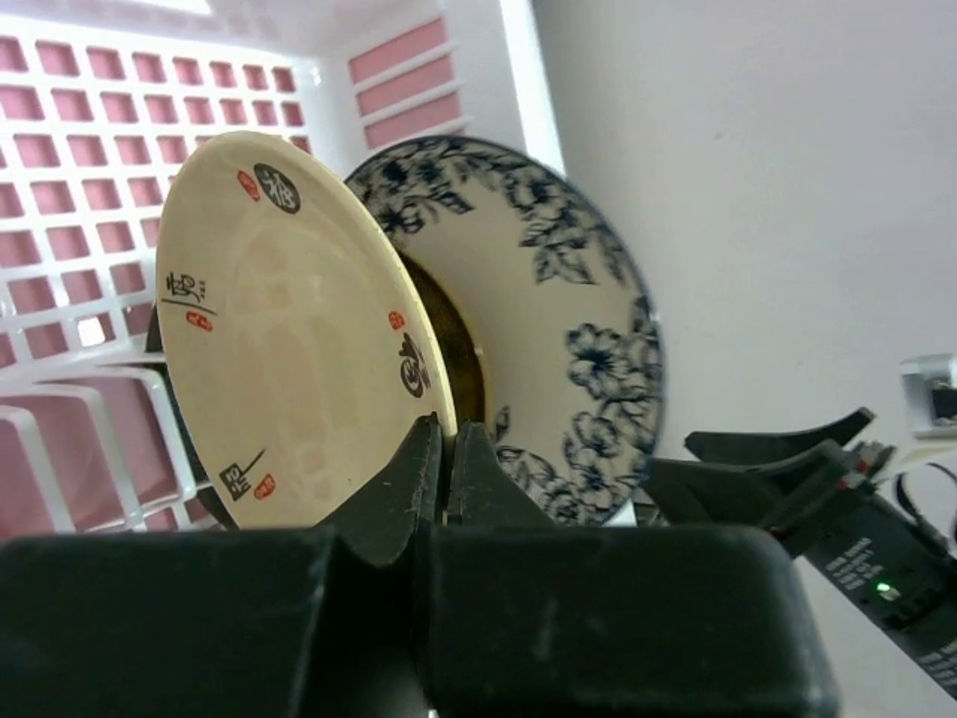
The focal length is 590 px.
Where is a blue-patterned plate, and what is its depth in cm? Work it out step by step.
Position in the image: (540, 277)
Edges: (442, 137), (635, 488)
Span in the image = sqrt((635 - 442)**2 + (488 - 137)**2) = 401 px
Actual span ~ 18.2 cm
Depth = focal length * actual span / span in the image = 590 * 18.2 / 401 = 26.8 cm
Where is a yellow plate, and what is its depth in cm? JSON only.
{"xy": [304, 358], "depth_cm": 18.1}
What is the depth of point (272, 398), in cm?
19.4
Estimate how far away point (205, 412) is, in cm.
20.2
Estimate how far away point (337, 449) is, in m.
0.184
